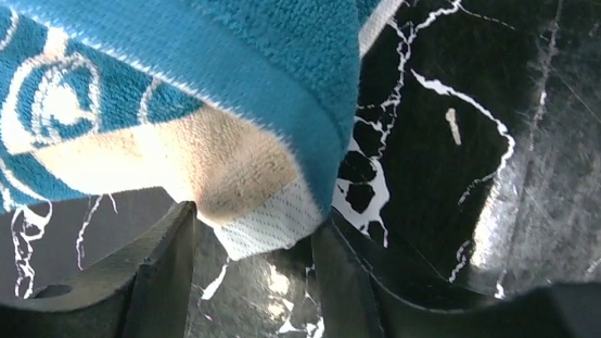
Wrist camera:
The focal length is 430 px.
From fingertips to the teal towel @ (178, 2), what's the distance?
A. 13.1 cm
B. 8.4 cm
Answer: B. 8.4 cm
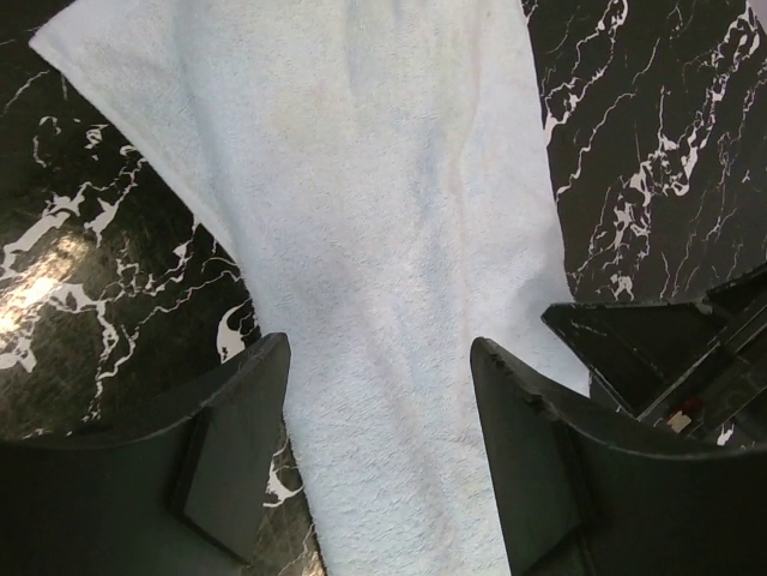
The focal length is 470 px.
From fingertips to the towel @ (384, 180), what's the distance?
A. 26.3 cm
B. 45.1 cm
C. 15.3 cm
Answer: C. 15.3 cm
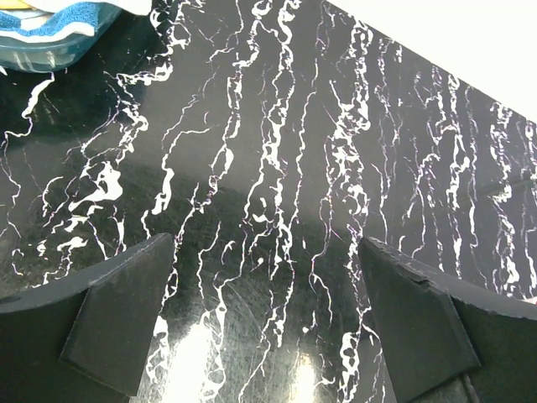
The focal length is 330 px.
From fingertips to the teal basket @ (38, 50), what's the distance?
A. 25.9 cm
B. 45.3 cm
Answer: A. 25.9 cm
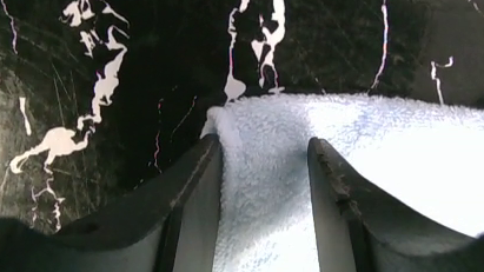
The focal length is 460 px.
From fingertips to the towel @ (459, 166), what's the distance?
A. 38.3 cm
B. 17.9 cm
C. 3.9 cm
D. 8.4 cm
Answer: D. 8.4 cm
